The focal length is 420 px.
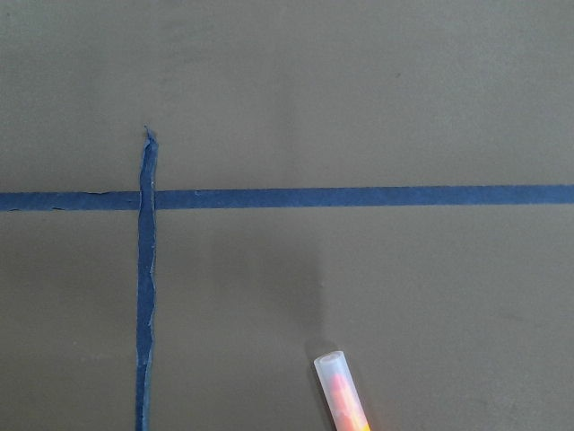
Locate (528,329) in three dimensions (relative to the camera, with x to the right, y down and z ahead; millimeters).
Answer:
(125, 58, 216)

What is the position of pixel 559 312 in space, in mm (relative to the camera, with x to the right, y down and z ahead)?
(141, 49, 216)

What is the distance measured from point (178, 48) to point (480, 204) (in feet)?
0.602

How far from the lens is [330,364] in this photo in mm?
212

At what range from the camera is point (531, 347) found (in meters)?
0.215

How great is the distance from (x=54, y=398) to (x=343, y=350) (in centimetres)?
15.2

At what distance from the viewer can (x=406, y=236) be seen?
0.723 feet

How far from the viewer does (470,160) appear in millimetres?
223

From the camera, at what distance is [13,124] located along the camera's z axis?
228 millimetres

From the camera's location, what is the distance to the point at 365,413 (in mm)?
214

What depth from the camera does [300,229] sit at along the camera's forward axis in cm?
22.2

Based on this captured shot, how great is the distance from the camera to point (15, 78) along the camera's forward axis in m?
0.230

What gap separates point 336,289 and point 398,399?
0.064m

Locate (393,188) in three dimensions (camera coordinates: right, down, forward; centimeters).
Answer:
(5.6, -1.6, 22.2)

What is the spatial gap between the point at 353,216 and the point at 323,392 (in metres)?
0.093

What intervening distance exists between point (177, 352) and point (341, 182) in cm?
12.4

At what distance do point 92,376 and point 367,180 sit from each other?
177mm

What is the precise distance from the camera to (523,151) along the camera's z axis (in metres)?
0.223
